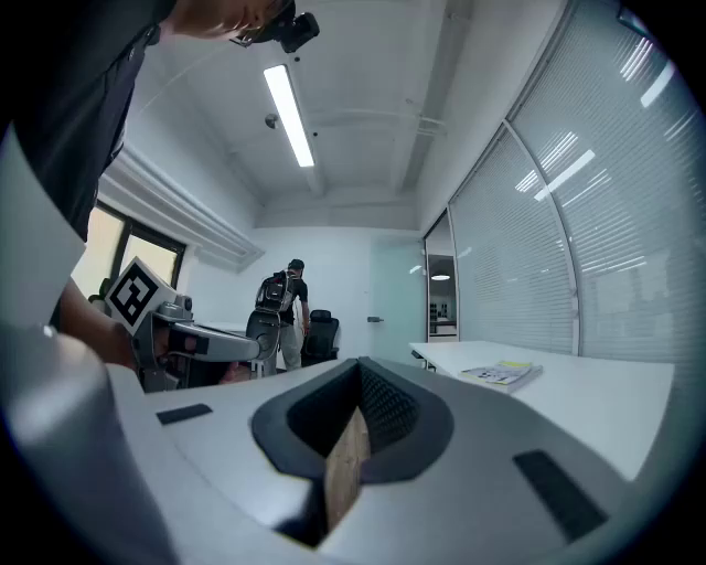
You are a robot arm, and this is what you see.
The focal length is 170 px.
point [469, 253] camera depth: 1.3 meters
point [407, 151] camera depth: 1.9 meters
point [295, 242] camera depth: 2.6 meters
